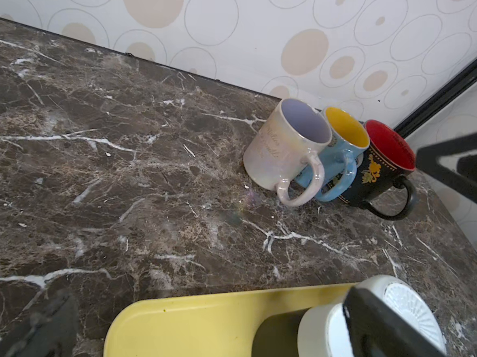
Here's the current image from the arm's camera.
Operator: If a vertical line swept across the image from left to right, which would it hit last: the black handle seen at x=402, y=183 or the white mug seen at x=294, y=134?
[A] the white mug
[B] the black handle
Robot: B
Operator: Suppose the image is mirrored across its horizontal midline. Is the black handle then right or left of centre?
[A] right
[B] left
Robot: A
Operator: Swinging the camera left or right: which one points it more at the red-lined mug seen at x=386, y=166?
[A] right
[B] left
Robot: A
